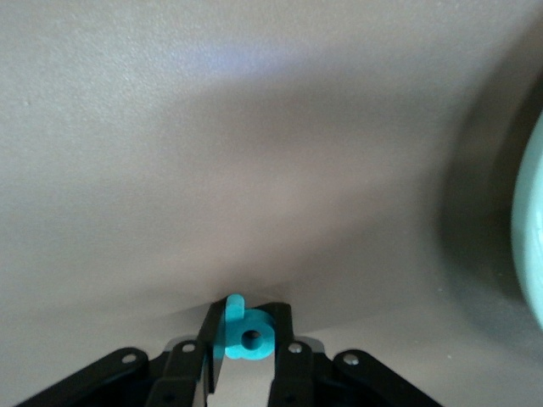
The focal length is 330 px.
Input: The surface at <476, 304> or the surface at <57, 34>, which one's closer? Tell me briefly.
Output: Pretty sure it's the surface at <57, 34>.
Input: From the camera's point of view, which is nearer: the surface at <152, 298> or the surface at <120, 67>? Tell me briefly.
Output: Closer: the surface at <120, 67>
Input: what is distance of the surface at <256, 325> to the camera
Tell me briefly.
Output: About 0.144 metres.
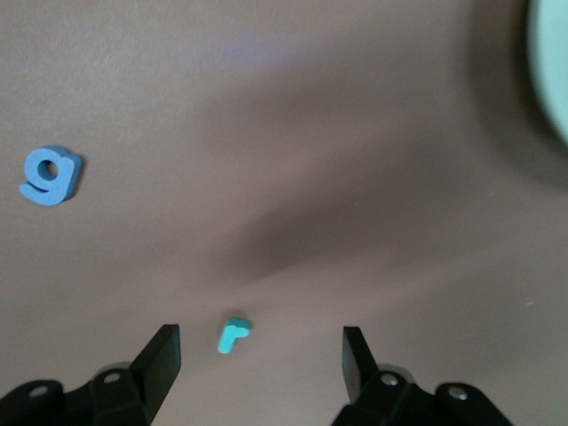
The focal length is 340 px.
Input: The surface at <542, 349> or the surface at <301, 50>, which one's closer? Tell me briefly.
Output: Pretty sure it's the surface at <301, 50>.
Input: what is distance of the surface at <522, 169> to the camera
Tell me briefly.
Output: About 0.211 metres.
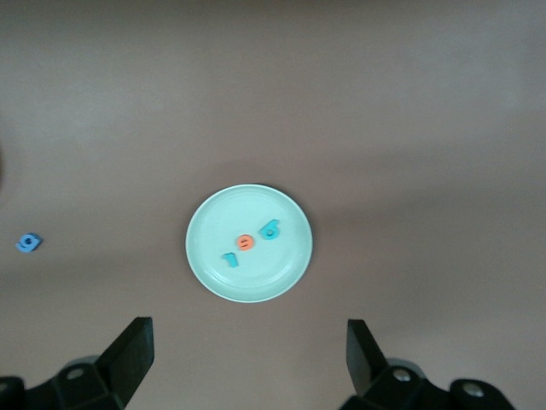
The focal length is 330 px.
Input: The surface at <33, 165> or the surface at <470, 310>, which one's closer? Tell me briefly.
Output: Pretty sure it's the surface at <33, 165>.
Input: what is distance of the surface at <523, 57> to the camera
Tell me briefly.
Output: About 0.504 metres.
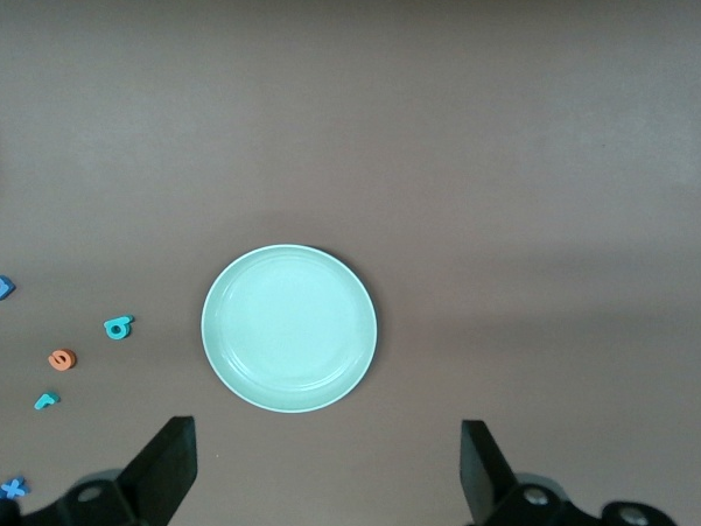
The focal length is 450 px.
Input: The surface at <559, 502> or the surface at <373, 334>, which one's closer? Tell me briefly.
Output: Pretty sure it's the surface at <559, 502>.
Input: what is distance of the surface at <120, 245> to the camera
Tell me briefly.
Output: About 0.528 metres.
